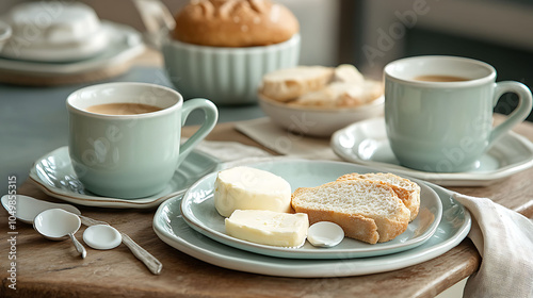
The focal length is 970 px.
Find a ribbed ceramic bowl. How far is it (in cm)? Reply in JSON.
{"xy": [225, 69], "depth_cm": 105.6}
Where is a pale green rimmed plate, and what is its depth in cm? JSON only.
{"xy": [311, 267], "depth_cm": 66.7}
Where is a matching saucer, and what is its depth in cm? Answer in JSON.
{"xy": [75, 193], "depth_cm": 78.8}
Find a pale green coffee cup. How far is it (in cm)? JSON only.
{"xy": [131, 138], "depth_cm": 76.7}
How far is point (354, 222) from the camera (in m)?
0.707
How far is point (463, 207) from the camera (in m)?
0.751
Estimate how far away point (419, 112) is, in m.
0.834
